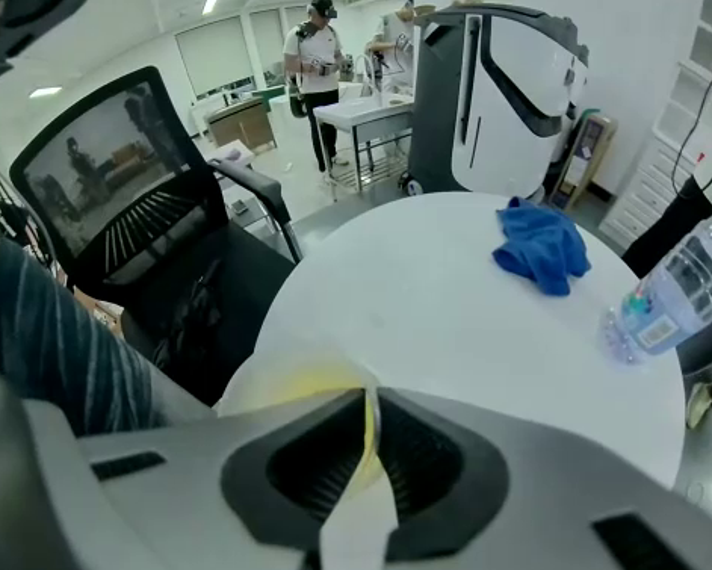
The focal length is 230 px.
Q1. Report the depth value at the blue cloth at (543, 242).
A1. 7.6 inches

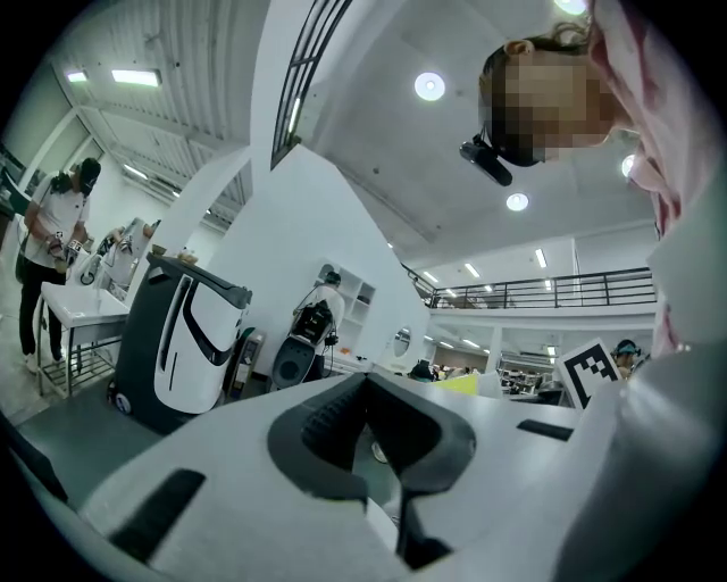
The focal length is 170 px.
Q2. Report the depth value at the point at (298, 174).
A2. 92.7 inches

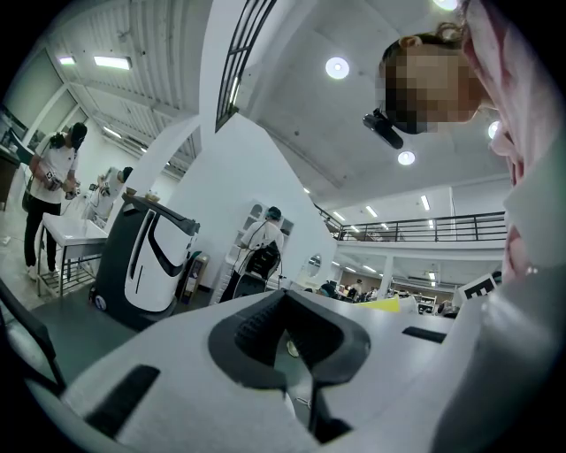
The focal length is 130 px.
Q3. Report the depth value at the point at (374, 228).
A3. 200.4 inches

